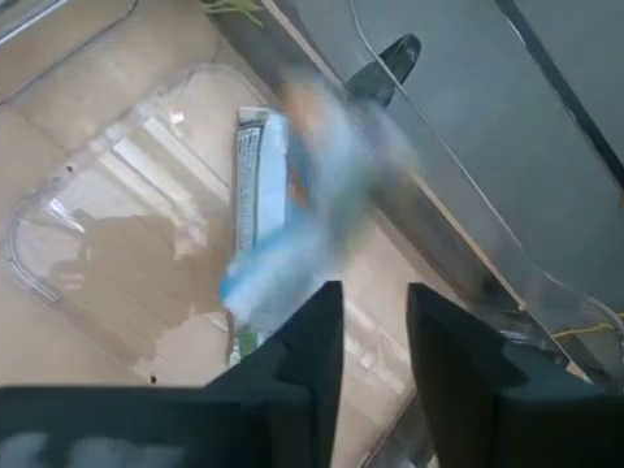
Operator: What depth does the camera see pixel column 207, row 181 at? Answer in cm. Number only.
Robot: 22
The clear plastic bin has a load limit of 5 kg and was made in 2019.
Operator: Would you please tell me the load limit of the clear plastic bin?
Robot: The load limit of the clear plastic bin is 5 kg.
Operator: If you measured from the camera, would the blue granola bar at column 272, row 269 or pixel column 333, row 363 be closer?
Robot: pixel column 333, row 363
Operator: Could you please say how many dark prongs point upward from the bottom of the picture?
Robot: Two dark prongs
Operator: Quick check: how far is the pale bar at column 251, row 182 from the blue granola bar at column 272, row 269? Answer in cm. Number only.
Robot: 4
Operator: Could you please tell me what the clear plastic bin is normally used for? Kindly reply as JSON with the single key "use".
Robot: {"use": "holding or storing items"}
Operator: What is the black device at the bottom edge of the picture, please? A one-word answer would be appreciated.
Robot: Gripper
